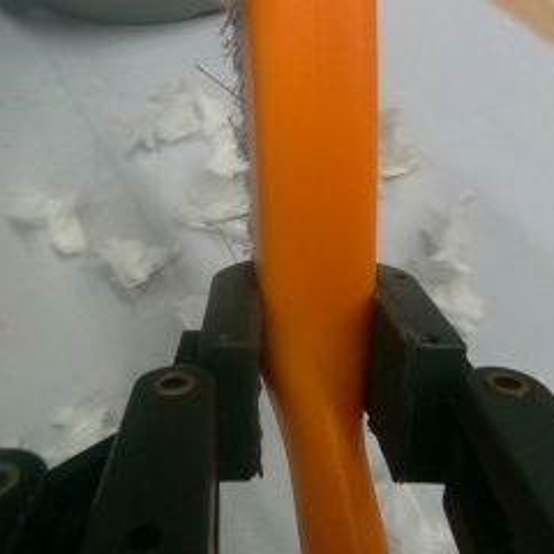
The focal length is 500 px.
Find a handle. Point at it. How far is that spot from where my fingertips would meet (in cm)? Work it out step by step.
Where the fingertips would meet: at (304, 305), depth ≈ 11.2 cm
Handle: at (315, 231), depth ≈ 8.7 cm
Ahead = object depth - fingertip depth = 8.7 - 11.2 = -2.5 cm
Right of the fingertips ≈ 0.0 cm
Down from the fingertips ≈ -1.4 cm
Straight-line distance = sqrt(ahead^2 + right^2 + down^2) = sqrt((-2.5)^2 + 0.0^2 + (-1.4)^2) = 2.9 cm
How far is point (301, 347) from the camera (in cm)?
9.1
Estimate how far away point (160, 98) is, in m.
0.315
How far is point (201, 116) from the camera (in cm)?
30.6
